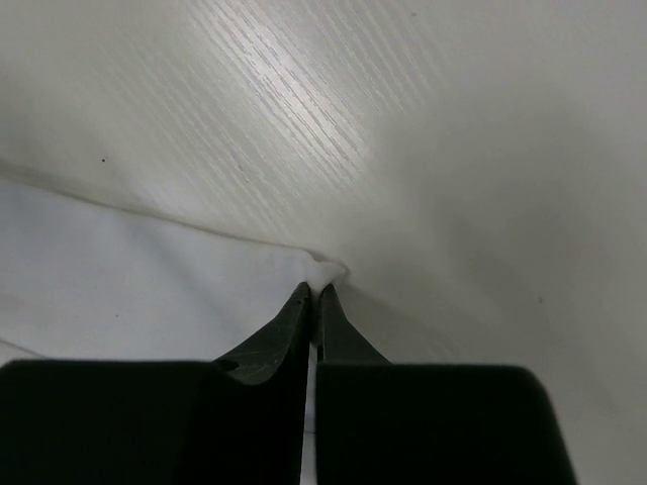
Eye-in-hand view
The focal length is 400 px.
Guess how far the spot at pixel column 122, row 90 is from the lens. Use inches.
It's about 5.8 in away.
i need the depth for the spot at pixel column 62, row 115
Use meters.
Roughly 0.153 m.
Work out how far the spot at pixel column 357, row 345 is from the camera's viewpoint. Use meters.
I'd say 0.087 m.
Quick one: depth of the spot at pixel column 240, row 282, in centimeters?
About 15.6 cm from the camera.
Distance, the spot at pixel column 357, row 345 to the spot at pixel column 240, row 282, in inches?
Approximately 3.2 in.
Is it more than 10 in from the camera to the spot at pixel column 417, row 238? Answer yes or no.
no
